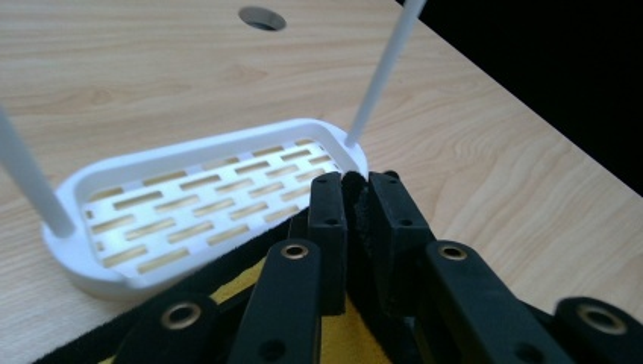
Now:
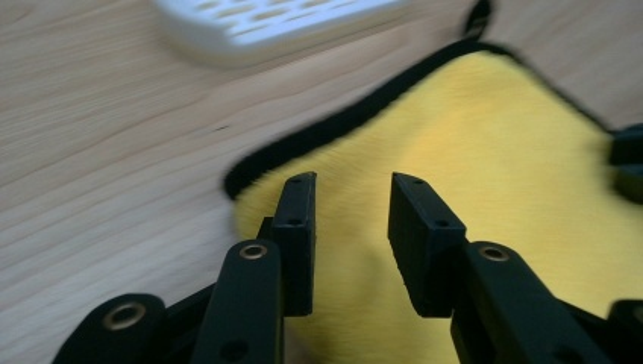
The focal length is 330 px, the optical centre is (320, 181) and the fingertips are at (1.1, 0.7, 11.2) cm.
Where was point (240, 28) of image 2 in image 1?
[151, 255]
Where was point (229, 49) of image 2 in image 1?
[130, 292]
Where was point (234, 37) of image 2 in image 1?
[137, 280]
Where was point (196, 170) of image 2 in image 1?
out of view
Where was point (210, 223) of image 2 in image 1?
out of view
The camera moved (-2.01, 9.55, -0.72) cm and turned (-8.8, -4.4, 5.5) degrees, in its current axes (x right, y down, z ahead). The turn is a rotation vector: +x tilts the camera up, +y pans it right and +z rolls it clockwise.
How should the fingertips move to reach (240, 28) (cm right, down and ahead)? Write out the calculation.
Same point in image 1: (151, 255)
Lens distortion: small
Corrected for the turn = (151, 255) rotated by (8.8, 4.4, -5.5) degrees = (190, 215)
Shift in y = 215 − 28 = 187 px
Pixels from centre = 215 − 181 = 34 px
Depth = (focal length × move down − pixels from centre × move ahead) / shift = (330 × 9.55 − 34 × (-0.72)) / 187 = (3151.5 − (-24.48)) / 187 = 3175.98 / 187 = 17.0 cm
Right of the camera = (x − centre x) × depth / focal length = (240 − 320) × 17.0 / 330 = -4.1 cm
Down from the camera = (y − centre y) × depth / focal length = (28 − 181) × 17.0 / 330 = -7.9 cm
Offset = (right, down, depth) − fingertips = (-4.1, -7.9, 17.0) − (1.1, 0.7, 11.2) = (-5.2, -8.6, 5.8) cm
Between the fingers? no
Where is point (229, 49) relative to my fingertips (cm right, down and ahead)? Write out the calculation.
Same point in image 1: (130, 292)
Lens distortion: small
Corrected for the turn = (130, 292) rotated by (8.8, 4.4, -5.5) degrees = (177, 250)
Shift in y = 250 − 49 = 201 px
Pixels from centre = 250 − 181 = 69 px
Depth = (focal length × move down − pixels from centre × move ahead) / shift = (330 × 9.55 − 69 × (-0.72)) / 201 = (3151.5 − (-49.68)) / 201 = 3201.18 / 201 = 15.9 cm
Right of the camera = (x − centre x) × depth / focal length = (229 − 320) × 15.9 / 330 = -4.4 cm
Down from the camera = (y − centre y) × depth / focal length = (49 − 181) × 15.9 / 330 = -6.4 cm
Offset = (right, down, depth) − fingertips = (-4.4, -6.4, 15.9) − (1.1, 0.7, 11.2) = (-5.5, -7.1, 4.7) cm
Between the fingers? no
